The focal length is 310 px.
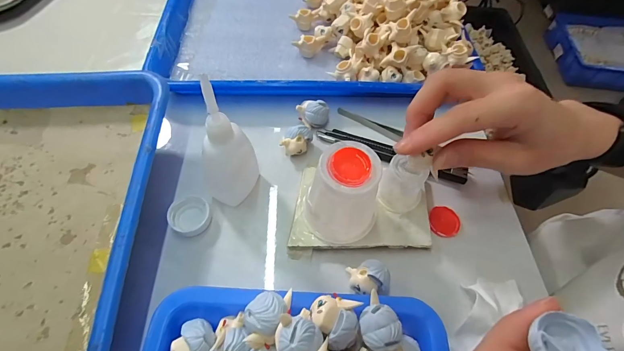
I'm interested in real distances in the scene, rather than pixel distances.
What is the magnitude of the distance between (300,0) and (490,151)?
306 mm

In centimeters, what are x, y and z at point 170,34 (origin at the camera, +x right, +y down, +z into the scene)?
(-15.1, -15.0, 33.5)

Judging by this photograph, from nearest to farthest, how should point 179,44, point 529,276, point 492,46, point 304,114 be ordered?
point 529,276 < point 304,114 < point 179,44 < point 492,46

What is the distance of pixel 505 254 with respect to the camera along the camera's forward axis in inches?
9.54

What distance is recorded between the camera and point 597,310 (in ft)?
0.680

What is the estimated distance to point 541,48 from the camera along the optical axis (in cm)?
165.6

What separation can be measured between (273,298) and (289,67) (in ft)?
0.797

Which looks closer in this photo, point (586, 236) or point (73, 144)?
point (73, 144)

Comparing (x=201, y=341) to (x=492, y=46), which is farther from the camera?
(x=492, y=46)

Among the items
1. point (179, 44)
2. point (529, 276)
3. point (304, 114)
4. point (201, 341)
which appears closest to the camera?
point (201, 341)

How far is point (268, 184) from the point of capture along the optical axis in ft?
0.875

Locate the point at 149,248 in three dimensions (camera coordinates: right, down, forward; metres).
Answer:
(-0.120, 0.054, 0.232)

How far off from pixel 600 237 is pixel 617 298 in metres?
0.110

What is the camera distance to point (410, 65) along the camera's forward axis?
0.315 meters

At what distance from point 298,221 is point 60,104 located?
220 mm

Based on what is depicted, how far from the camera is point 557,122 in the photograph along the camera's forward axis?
195 mm

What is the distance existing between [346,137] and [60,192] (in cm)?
22.9

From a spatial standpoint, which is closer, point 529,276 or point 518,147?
point 518,147

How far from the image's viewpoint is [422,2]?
31.0 centimetres

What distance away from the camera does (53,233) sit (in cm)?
21.7

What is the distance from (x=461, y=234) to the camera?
0.815 ft

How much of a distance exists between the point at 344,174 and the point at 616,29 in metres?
2.133

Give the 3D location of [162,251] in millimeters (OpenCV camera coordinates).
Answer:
(-110, 56, 231)
